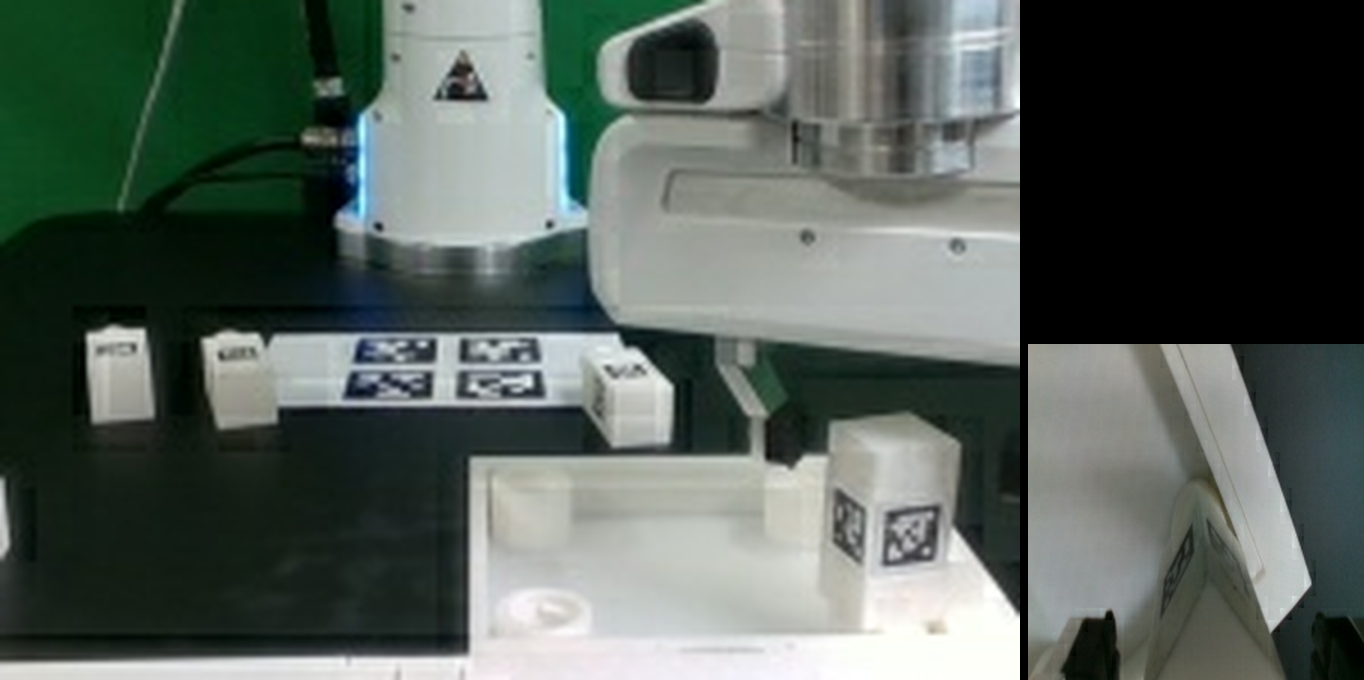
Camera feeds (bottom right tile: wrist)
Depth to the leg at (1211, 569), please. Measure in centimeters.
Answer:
7.0 cm.
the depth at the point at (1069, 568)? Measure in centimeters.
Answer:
15.6 cm.
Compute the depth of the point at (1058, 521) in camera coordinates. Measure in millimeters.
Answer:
151 mm.
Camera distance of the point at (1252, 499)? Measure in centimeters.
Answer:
12.8 cm.
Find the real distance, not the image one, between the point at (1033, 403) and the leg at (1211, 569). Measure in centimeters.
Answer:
13.0 cm.
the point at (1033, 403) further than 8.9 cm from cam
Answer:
Yep.
